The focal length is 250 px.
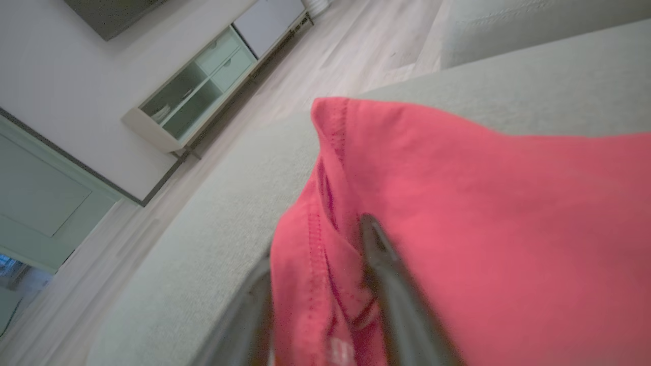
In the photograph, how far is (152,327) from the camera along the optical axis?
0.249 meters

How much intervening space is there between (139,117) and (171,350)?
188.1 centimetres

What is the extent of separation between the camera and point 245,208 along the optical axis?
0.911ft

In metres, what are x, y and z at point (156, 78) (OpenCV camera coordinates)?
(-1.281, -0.953, 1.862)

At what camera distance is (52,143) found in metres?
1.473

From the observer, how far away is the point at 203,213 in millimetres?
340

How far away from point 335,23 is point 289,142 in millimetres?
2363

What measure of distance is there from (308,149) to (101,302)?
167.2cm

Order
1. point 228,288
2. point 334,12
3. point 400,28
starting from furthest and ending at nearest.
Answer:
point 334,12 > point 400,28 > point 228,288

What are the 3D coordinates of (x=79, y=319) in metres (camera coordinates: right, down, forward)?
(-1.380, 0.653, 1.335)

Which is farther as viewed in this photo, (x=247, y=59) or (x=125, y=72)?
(x=247, y=59)

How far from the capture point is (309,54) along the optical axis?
199.2 cm

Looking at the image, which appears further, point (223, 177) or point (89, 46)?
point (89, 46)

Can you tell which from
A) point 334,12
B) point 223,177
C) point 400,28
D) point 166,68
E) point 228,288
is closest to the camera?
point 228,288

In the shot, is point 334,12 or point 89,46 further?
point 334,12

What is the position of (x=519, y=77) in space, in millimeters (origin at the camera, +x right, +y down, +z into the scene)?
(144, -94, 181)

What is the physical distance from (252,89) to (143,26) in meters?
0.879

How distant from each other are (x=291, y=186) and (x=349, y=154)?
0.135 metres

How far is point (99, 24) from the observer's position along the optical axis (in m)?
1.536

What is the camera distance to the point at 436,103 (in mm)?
212

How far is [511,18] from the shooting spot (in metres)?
0.326

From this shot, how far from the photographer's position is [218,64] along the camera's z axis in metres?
1.871

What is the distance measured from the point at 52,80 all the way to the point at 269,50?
4.973 feet
